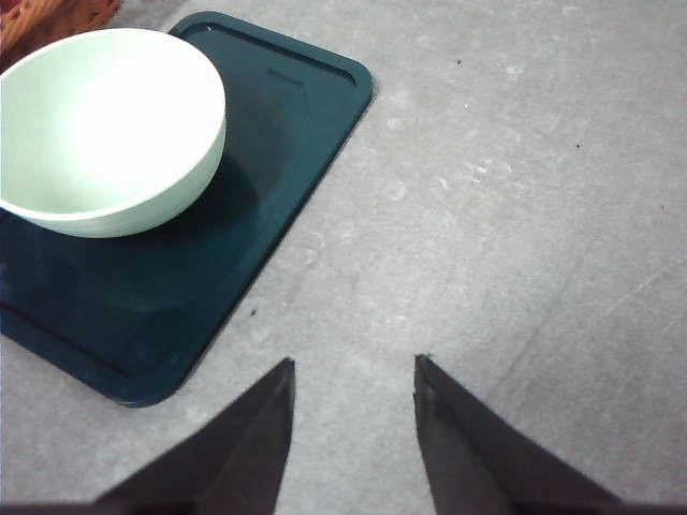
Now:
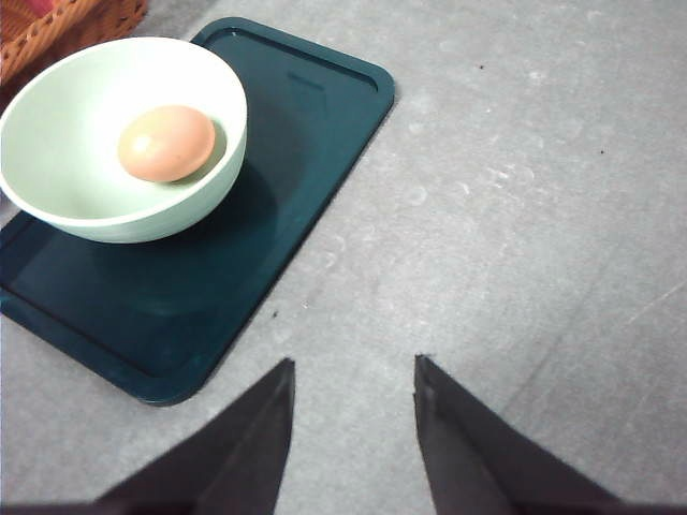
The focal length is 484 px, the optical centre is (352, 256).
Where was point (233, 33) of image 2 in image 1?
[208, 28]
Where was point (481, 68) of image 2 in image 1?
[458, 63]
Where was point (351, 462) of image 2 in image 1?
[332, 459]
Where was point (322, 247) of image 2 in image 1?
[301, 243]
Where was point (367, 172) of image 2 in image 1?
[346, 167]
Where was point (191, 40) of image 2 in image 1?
[168, 32]
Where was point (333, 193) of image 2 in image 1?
[311, 189]
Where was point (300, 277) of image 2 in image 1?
[278, 274]
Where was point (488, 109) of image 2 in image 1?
[466, 104]
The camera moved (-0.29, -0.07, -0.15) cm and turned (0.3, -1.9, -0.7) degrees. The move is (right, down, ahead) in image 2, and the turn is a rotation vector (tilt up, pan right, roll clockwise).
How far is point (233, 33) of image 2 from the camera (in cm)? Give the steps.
In image 1: (208, 28)
Lens distortion: small
Corrected for the turn = (208, 28) rotated by (-0.3, 1.9, 0.7) degrees = (228, 32)
Disparity in x = 228 − 233 = -5 px, too small to triangulate
Estimated depth ≈ 37.7 cm
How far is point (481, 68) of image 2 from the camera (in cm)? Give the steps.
In image 1: (458, 63)
Lens distortion: small
Corrected for the turn = (458, 63) rotated by (-0.3, 1.9, 0.7) degrees = (477, 66)
Disparity in x = 477 − 481 = -4 px, too small to triangulate
Estimated depth ≈ 36.1 cm
